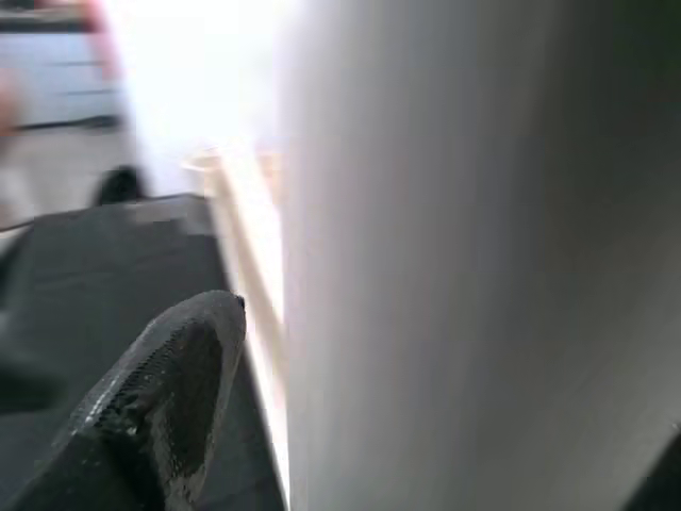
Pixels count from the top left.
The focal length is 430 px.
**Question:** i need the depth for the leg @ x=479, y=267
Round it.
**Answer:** 6 cm

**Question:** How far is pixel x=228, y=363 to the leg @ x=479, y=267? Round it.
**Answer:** 5 cm

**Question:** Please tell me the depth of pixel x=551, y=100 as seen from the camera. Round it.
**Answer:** 4 cm

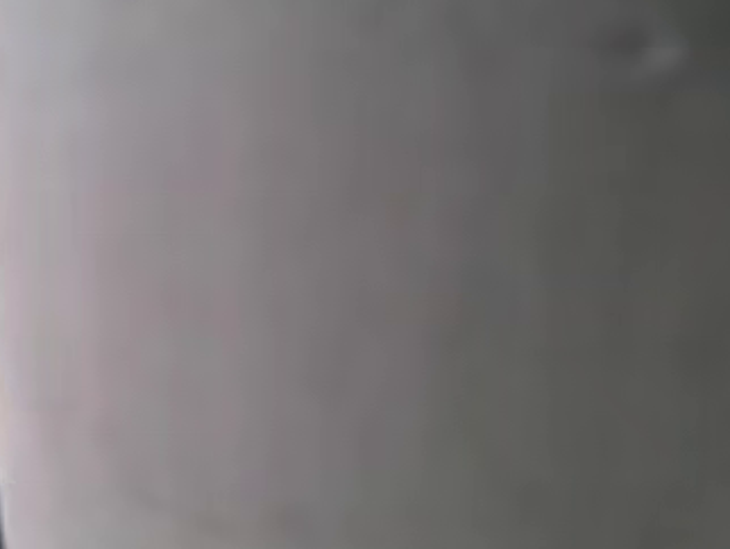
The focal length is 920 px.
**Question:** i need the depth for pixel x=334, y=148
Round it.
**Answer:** 5 cm

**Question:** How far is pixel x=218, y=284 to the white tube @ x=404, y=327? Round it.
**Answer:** 1 cm

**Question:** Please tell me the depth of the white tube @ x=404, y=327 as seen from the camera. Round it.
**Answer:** 5 cm

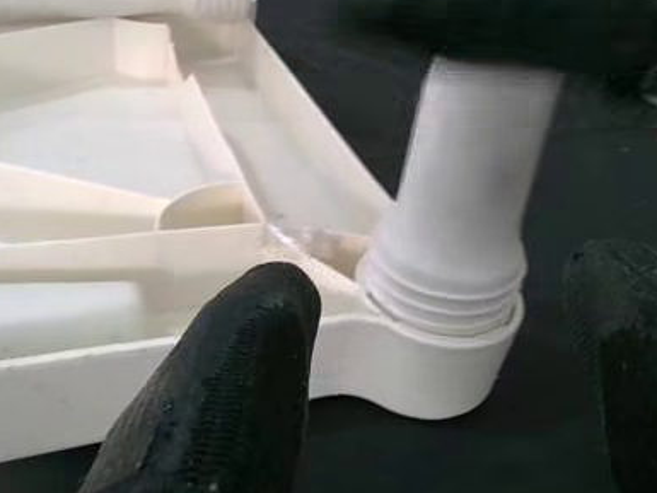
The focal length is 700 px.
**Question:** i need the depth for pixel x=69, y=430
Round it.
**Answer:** 21 cm

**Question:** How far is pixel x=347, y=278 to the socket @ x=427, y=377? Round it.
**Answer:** 4 cm

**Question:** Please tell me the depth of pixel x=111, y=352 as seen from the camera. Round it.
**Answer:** 20 cm

